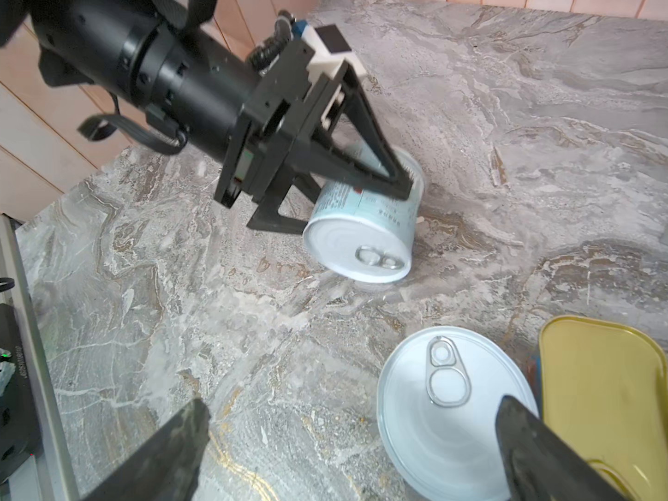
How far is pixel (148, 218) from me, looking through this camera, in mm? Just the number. 400
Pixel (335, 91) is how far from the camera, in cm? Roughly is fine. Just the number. 17
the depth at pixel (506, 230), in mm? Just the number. 255
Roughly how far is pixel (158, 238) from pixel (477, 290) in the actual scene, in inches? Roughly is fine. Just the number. 14
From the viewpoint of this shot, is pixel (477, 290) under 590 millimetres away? yes
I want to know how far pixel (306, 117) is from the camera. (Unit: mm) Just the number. 152
